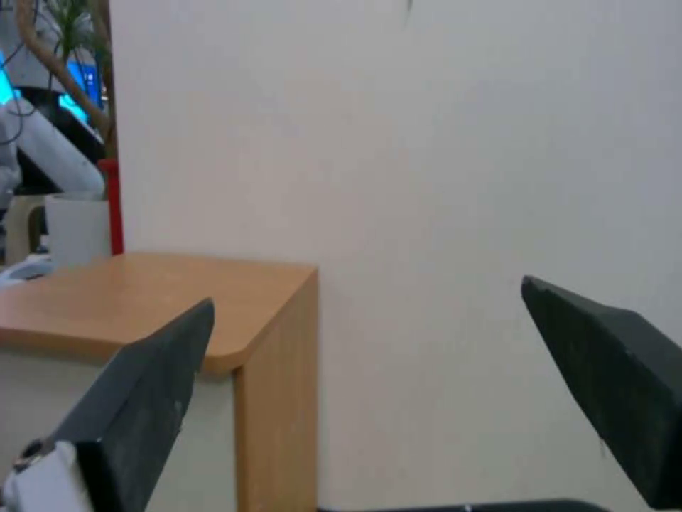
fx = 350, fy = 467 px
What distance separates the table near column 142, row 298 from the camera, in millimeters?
459 mm
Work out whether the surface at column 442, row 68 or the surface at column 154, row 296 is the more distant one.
The surface at column 442, row 68
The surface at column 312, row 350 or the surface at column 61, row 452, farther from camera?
The surface at column 312, row 350
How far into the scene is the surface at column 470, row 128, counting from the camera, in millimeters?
578 mm
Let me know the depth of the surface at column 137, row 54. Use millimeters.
649 mm
